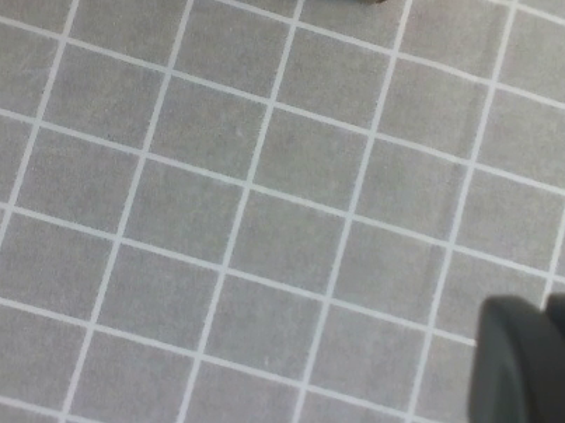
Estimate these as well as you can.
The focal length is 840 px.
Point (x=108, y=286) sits 36.4 centimetres from the camera.
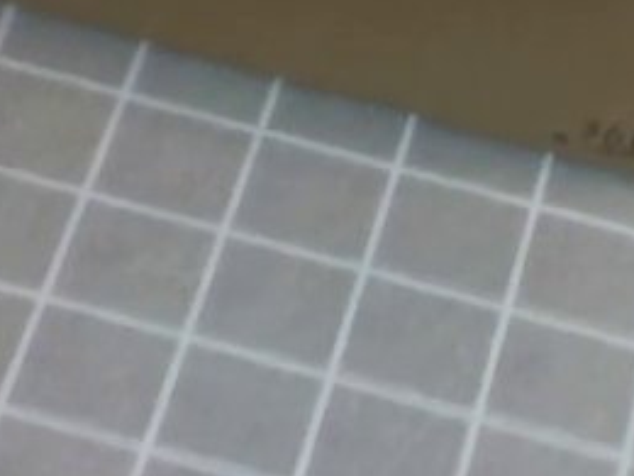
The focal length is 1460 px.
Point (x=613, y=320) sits 47.8 centimetres from the camera.
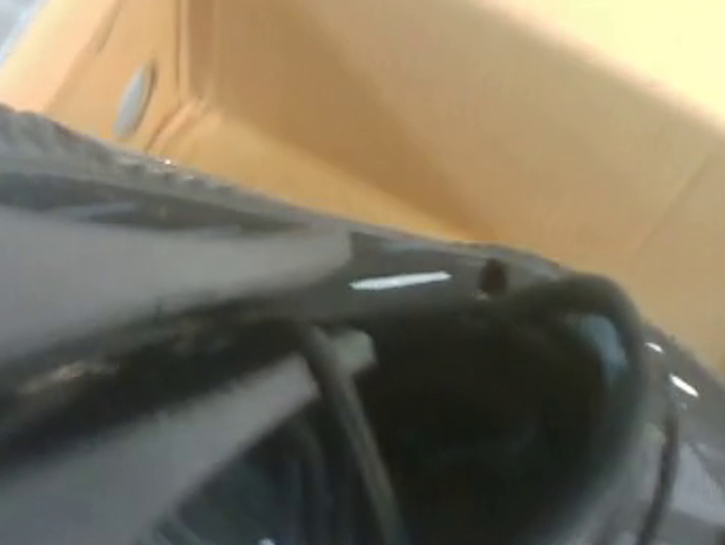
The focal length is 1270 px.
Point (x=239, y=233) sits 16.6 centimetres from the camera.
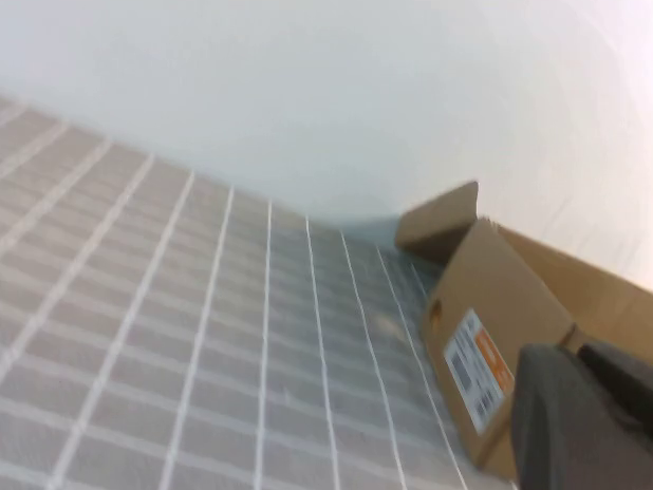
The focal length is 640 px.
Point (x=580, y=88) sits 74.0 centimetres from the camera.
